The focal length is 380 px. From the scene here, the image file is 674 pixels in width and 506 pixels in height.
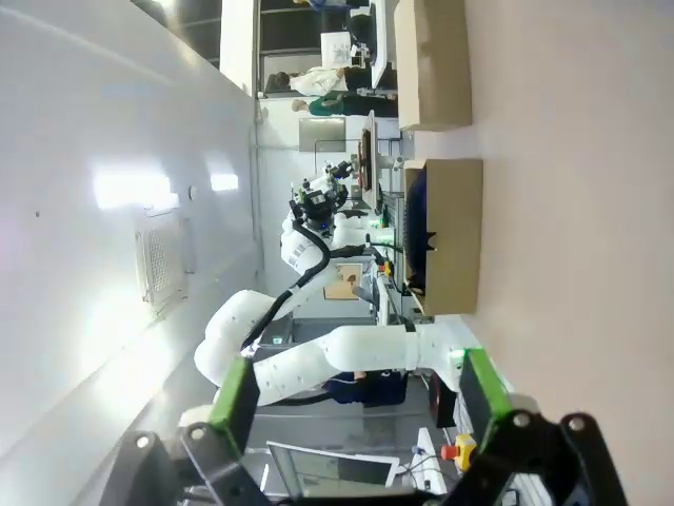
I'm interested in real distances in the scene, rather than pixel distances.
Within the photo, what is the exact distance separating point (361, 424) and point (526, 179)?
4.189m

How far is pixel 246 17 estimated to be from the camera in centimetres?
493.5

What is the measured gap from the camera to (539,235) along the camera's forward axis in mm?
368

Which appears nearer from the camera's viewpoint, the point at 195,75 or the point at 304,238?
the point at 304,238

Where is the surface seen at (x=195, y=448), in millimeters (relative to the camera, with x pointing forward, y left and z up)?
(90, 39, -51)

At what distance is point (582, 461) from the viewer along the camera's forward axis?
0.073 m

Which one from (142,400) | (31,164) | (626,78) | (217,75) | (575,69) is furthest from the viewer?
(217,75)

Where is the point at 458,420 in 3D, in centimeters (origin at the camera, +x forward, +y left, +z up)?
(103.4, -36.6, -48.1)

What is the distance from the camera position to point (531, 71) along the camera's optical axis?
1.123 ft

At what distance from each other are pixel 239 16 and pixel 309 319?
4750 millimetres

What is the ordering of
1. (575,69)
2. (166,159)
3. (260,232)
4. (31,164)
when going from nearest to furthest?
(575,69)
(31,164)
(166,159)
(260,232)

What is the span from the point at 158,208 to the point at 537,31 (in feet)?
10.340

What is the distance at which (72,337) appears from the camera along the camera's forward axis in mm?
1784

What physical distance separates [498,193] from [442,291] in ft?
0.577

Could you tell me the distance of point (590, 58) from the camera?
0.774 ft

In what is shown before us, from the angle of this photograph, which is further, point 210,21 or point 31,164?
point 210,21

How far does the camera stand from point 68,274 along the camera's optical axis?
180.1 cm

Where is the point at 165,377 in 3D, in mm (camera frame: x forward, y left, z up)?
(2882, 1447, -995)

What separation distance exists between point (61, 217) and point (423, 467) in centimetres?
213.7

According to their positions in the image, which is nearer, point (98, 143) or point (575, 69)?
point (575, 69)

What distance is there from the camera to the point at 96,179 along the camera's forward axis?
2070 millimetres

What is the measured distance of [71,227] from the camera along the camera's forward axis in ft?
5.984

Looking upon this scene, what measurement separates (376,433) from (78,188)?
3766mm
